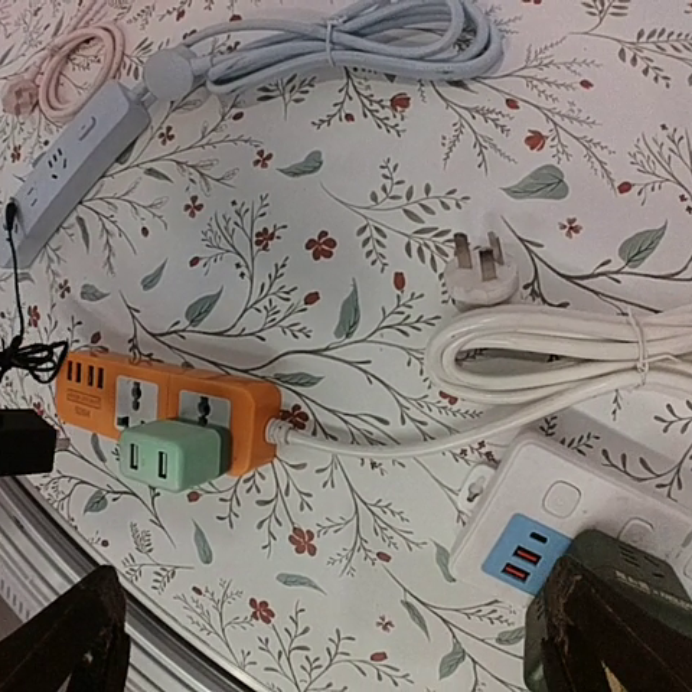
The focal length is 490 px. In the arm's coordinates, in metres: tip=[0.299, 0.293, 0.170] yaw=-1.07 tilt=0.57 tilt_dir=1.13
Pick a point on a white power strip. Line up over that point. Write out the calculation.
White power strip: at (545, 496)
Spot straight below the gripper: (441, 453)
Offset right in the image ≈ 0.052 m
Offset up in the image ≈ -0.015 m
Image right, in the arm's axes = (cos(yaw), sin(yaw)) = (cos(-1.07), sin(-1.07)) = (0.480, -0.877)
Image up, in the arm's axes = (-sin(yaw), cos(yaw)) = (0.877, 0.480)
Move = offset right × image right + offset up × image up = 0.052 × (0.480, -0.877) + (-0.015) × (0.877, 0.480) = (0.012, -0.053) m
Target = tip + move = (0.299, 0.293) + (0.012, -0.053) = (0.311, 0.240) m
Distance to move = √(0.012² + (-0.053)²) = 0.054 m
Lined up to begin with (within 0.02 m)? 0.054 ≥ 0.02, so no
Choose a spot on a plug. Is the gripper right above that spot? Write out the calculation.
Plug: at (480, 274)
Spot straight below the gripper: (441, 453)
Offset right in the image ≈ 0.022 m
Offset up in the image ≈ 0.085 m
Image right, in the arm's axes = (cos(yaw), sin(yaw)) = (cos(-1.07), sin(-1.07)) = (0.480, -0.877)
Image up, in the arm's axes = (-sin(yaw), cos(yaw)) = (0.877, 0.480)
Move = offset right × image right + offset up × image up = 0.022 × (0.480, -0.877) + 0.085 × (0.877, 0.480) = (0.085, 0.022) m
Target = tip + move = (0.299, 0.293) + (0.085, 0.022) = (0.384, 0.315) m
Distance to move = √(0.085² + 0.022²) = 0.088 m
Lined up (within 0.02 m)? 0.088 ≥ 0.02, so no
